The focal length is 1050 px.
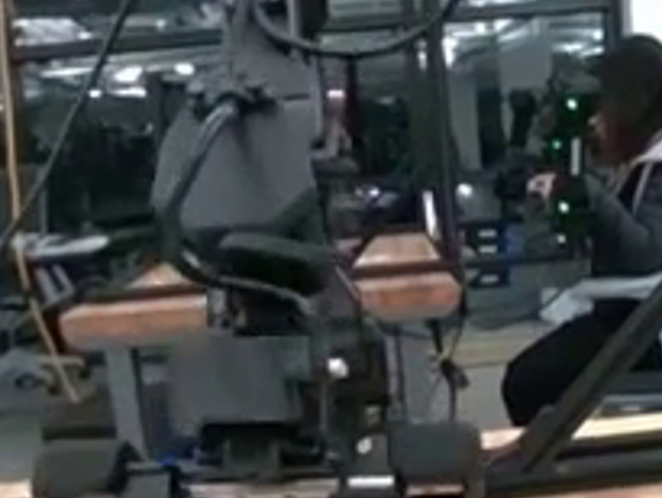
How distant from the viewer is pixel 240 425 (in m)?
0.428

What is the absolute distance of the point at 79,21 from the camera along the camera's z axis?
436.0 cm

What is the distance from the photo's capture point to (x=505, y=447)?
2.666 ft

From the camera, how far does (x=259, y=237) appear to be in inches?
16.85

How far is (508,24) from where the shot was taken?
4500 mm

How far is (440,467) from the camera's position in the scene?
426 mm

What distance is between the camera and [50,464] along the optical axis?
0.450 metres

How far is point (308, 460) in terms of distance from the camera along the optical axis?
428 mm

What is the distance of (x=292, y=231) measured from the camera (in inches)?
17.13
